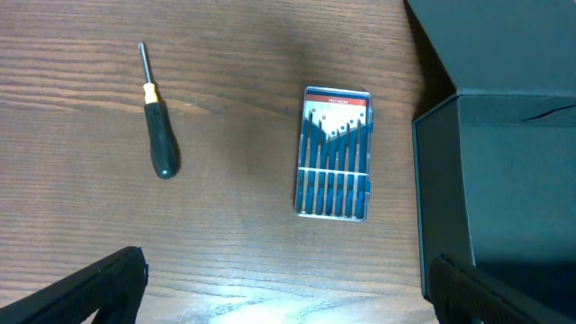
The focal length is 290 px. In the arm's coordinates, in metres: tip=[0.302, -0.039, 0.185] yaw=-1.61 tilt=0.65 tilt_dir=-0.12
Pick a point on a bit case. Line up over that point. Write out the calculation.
Bit case: pixel (333, 172)
Where the gripper would land: (276, 233)
Gap right in the picture ~ 0.055 m
Gap up in the picture ~ 0.061 m
Picture right, in the arm's axes = (cos(yaw), sin(yaw)) = (cos(-1.61), sin(-1.61)) = (-0.039, -0.999)
Picture up, in the arm's axes = (-sin(yaw), cos(yaw)) = (0.999, -0.039)
Move = gap right * picture right + gap up * picture up = 0.055 * (-0.039, -0.999) + 0.061 * (0.999, -0.039) = (0.059, -0.057) m
Goal = tip + move = (0.302, -0.039) + (0.059, -0.057) = (0.361, -0.096) m
Length of the move = sqrt(0.059**2 + (-0.057)**2) = 0.082 m
Lined up to begin with (within 0.02 m)? 0.082 >= 0.02, so no
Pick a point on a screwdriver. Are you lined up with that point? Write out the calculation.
Screwdriver: pixel (165, 156)
Where the gripper would land: (276, 233)
Gap right in the picture ~ -0.108 m
Gap up in the picture ~ 0.072 m
Picture right, in the arm's axes = (cos(yaw), sin(yaw)) = (cos(-1.61), sin(-1.61)) = (-0.039, -0.999)
Picture up, in the arm's axes = (-sin(yaw), cos(yaw)) = (0.999, -0.039)
Move = gap right * picture right + gap up * picture up = -0.108 * (-0.039, -0.999) + 0.072 * (0.999, -0.039) = (0.076, 0.105) m
Goal = tip + move = (0.302, -0.039) + (0.076, 0.105) = (0.378, 0.066) m
Length of the move = sqrt(0.076**2 + 0.105**2) = 0.130 m
Lined up (within 0.02 m)? 0.130 >= 0.02, so no
